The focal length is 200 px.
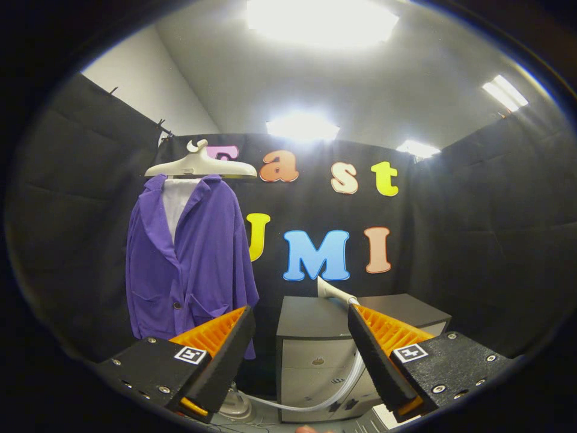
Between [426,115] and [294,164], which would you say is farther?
[426,115]

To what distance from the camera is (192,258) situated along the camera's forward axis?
41.1 cm

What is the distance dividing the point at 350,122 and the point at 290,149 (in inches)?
93.28

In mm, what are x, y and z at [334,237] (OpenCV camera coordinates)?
(252, 134, 1053)

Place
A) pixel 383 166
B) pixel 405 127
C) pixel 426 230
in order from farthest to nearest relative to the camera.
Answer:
pixel 405 127, pixel 383 166, pixel 426 230

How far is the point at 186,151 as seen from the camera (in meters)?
1.106

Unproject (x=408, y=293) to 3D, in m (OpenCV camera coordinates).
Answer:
(0.704, 0.516, 0.923)

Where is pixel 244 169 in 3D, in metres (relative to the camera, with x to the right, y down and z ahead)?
(-0.123, -0.150, 0.532)

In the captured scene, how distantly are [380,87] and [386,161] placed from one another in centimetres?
177.7

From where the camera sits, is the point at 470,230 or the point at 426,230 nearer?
the point at 470,230

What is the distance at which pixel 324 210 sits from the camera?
1095 millimetres

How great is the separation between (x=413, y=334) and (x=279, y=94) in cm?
305.3

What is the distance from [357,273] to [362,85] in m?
2.599

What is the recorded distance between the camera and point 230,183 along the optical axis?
1111mm

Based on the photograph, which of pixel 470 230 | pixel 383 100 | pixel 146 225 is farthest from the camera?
pixel 383 100

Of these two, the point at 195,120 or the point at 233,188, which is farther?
the point at 195,120

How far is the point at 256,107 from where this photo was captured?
2645 mm

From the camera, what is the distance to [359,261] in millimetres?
1026

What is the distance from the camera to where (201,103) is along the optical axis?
226.1 cm

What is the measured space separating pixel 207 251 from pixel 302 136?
1091 mm

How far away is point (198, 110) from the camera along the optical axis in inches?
85.95

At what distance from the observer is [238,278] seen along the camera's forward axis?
451 mm

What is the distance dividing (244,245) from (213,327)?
39.5 cm
